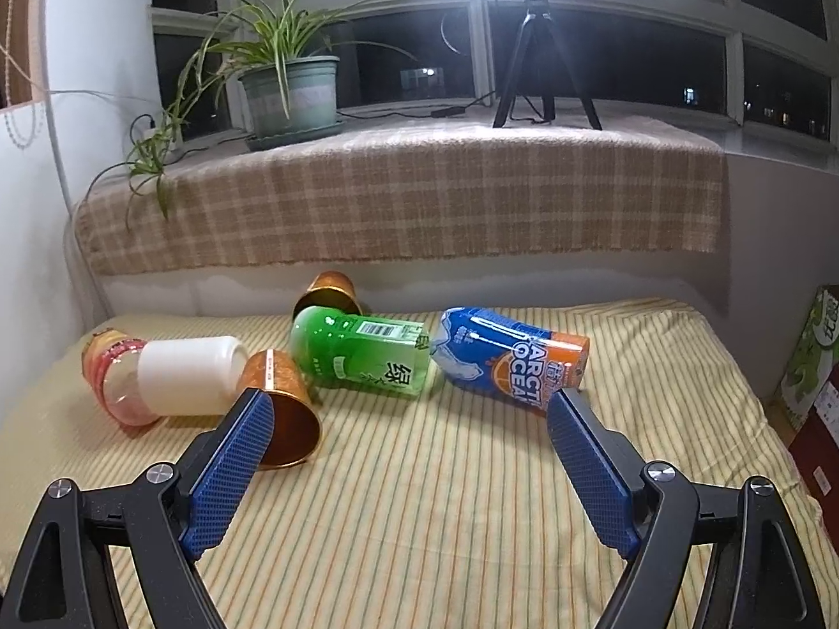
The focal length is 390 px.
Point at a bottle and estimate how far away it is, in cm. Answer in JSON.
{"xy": [370, 351], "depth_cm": 31.4}
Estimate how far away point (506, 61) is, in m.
0.96
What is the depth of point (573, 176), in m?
0.37
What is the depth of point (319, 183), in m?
0.41
